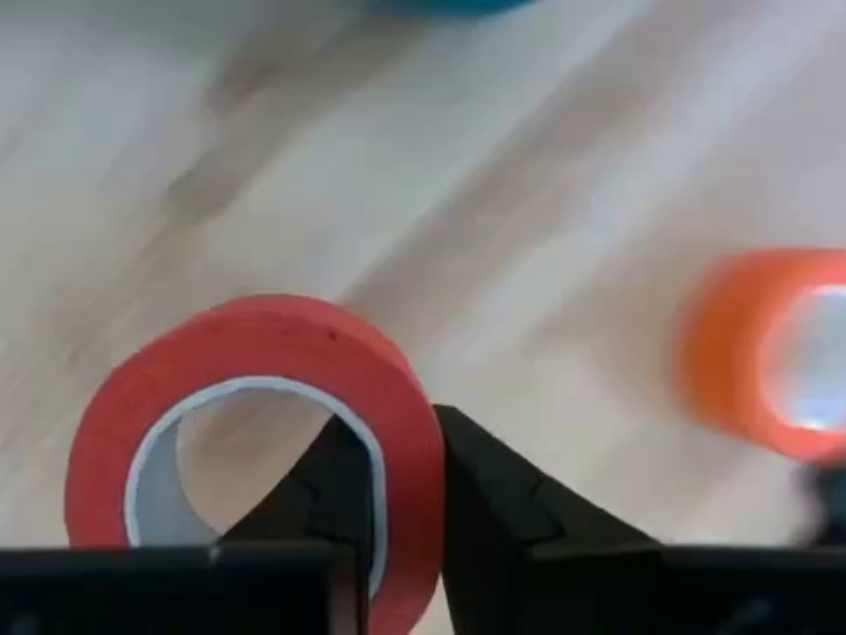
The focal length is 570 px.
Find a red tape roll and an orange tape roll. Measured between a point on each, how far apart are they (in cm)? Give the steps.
Red tape roll: at (288, 337), depth ≈ 8.4 cm
Orange tape roll: at (788, 343), depth ≈ 16.3 cm
Difference across the image ≈ 13.7 cm
Depth difference = 16.3 − 8.4 = 7.9 cm
Straight-line distance = √(difference across the image² + depth difference²) = √(13.7² + 7.9²) = 15.8 cm
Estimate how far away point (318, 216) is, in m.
0.139
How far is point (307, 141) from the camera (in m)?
0.135
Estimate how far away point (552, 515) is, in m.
0.065
